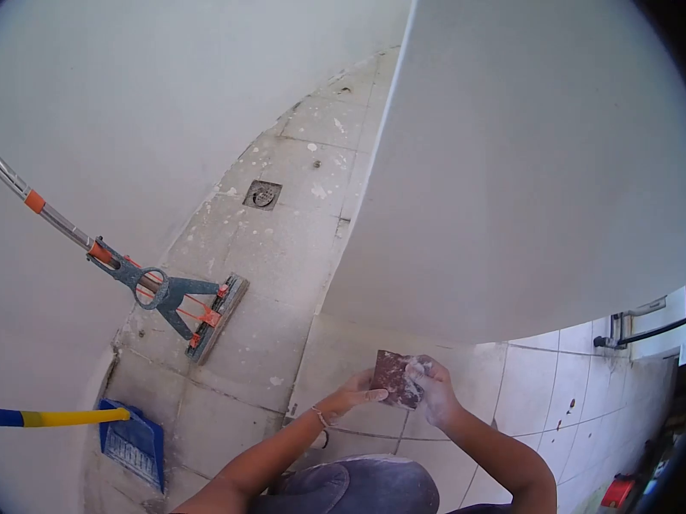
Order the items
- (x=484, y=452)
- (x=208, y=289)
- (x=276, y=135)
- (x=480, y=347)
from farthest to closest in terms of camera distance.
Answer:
(x=276, y=135) → (x=480, y=347) → (x=208, y=289) → (x=484, y=452)

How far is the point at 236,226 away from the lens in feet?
2.574

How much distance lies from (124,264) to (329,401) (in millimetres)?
420

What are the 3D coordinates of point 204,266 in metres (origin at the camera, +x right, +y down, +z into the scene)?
(-0.423, 0.031, 0.732)

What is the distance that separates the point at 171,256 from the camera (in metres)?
0.746

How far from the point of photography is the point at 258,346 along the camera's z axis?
662mm

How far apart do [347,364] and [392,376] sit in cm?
23.6

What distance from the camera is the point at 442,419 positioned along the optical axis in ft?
1.114

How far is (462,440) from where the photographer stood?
32.1cm

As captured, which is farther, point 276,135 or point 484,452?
point 276,135

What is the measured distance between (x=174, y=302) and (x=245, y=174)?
54.9cm

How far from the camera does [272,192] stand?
844 millimetres

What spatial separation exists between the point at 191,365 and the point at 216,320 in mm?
174

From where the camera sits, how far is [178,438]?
0.532 m

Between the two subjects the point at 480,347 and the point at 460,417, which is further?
the point at 480,347

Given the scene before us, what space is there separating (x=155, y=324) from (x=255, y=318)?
33.9 centimetres

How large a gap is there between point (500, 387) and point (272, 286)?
2.514 ft

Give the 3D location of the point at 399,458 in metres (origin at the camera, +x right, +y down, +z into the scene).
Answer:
(0.074, 0.238, 0.239)

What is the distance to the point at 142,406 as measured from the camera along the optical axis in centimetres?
54.3

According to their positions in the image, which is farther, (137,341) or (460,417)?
(137,341)

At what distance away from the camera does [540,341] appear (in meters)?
0.693

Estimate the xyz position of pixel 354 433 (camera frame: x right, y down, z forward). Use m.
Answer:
(0.039, 0.440, 0.550)

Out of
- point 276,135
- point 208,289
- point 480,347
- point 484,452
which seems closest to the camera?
point 484,452
